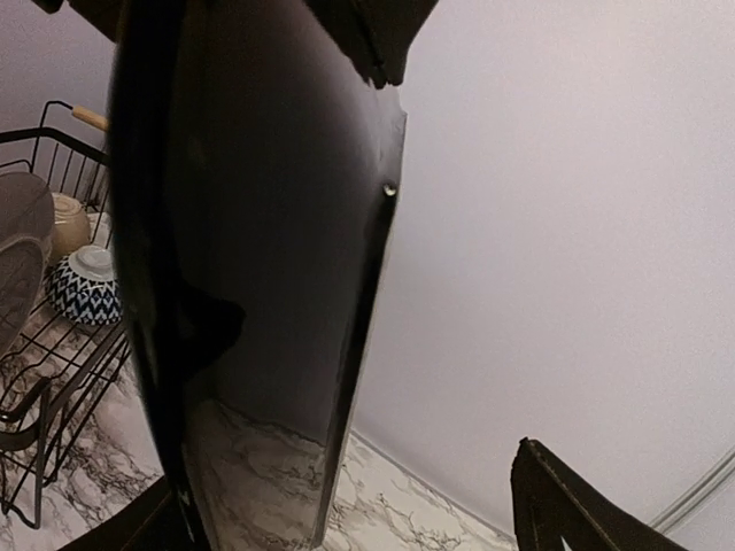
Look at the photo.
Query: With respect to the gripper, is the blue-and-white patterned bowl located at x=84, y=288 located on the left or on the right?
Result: left
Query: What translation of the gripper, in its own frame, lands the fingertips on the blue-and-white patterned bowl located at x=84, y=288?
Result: left 11.8 inches, down 3.5 inches, forward 10.3 inches
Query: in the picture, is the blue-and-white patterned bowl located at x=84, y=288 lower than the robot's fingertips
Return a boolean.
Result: false
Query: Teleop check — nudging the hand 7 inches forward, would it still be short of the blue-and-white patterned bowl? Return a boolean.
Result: true
